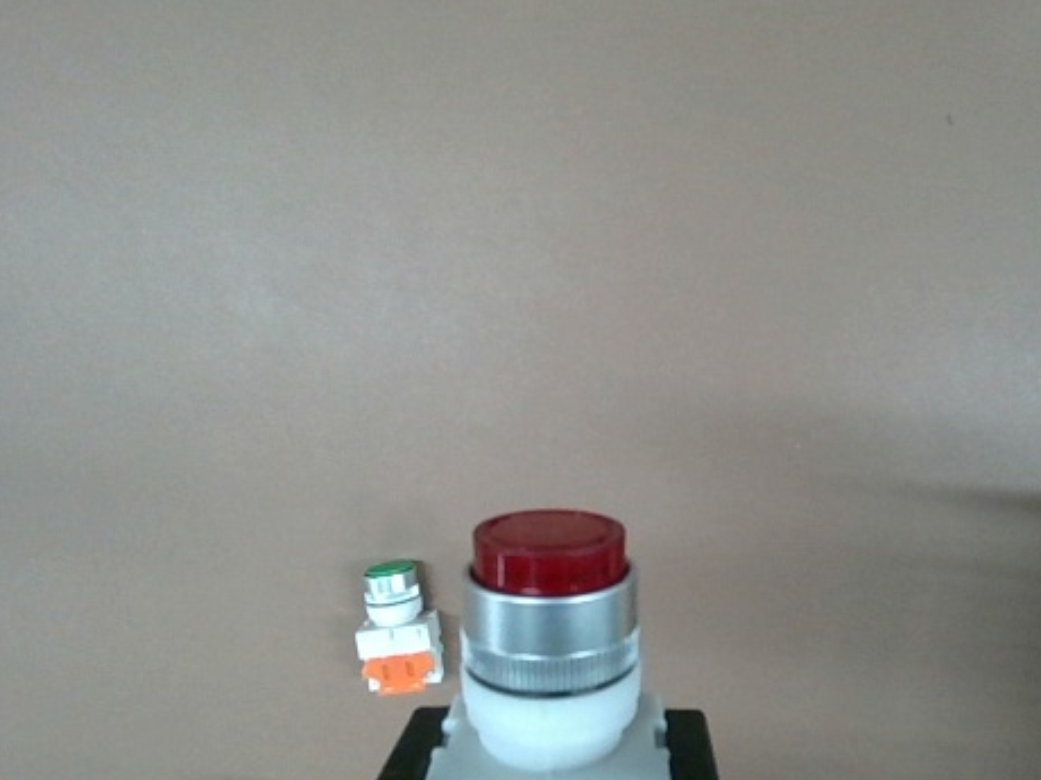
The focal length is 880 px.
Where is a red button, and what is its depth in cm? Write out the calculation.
Pixel: (555, 550)
Endpoints: (476, 552), (623, 552)
Apparent size = 623 - 476 = 147 px
Real size ≈ 2.2 cm
Distance from the camera = focal length · real size / apparent size = 880 · 2.2 / 147 = 13.2 cm
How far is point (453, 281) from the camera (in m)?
0.45
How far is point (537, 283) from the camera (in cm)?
44.7
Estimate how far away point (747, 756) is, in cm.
47.7
